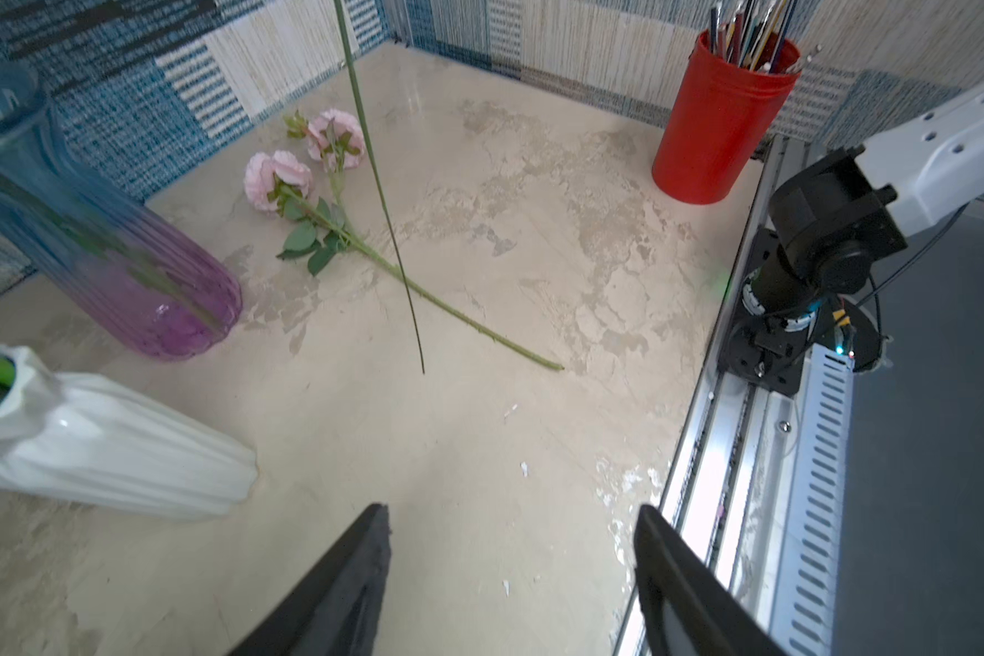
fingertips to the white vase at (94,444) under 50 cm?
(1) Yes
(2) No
(1)
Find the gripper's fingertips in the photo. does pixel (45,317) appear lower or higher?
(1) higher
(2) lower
(1)
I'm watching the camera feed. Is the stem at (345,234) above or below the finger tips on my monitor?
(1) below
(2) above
(2)
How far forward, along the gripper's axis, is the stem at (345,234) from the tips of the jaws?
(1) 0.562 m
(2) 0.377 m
(2)
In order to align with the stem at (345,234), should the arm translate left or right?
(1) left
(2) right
(1)
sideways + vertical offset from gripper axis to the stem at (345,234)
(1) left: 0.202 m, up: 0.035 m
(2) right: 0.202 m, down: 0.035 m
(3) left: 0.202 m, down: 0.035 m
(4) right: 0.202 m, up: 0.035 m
(3)
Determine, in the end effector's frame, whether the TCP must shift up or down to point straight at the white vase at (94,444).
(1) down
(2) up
(1)
